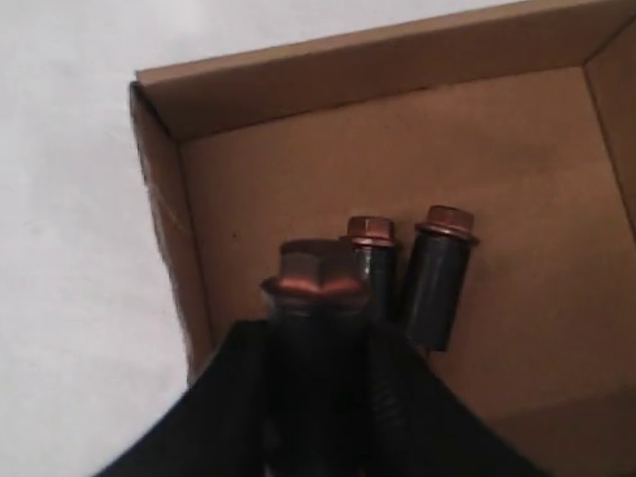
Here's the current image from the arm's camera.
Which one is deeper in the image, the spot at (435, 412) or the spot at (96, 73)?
The spot at (96, 73)
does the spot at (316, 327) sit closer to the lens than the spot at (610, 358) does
Yes
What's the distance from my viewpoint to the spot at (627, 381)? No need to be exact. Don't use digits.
Twenty-five centimetres
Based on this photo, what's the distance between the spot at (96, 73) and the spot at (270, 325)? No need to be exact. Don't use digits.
Nineteen centimetres
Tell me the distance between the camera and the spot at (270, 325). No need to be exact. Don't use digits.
Eleven centimetres
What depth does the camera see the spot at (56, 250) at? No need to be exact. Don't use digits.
Twenty-four centimetres
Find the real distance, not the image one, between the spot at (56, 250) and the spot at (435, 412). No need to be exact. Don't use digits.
Nineteen centimetres
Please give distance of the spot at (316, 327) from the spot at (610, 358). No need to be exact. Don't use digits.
Nineteen centimetres
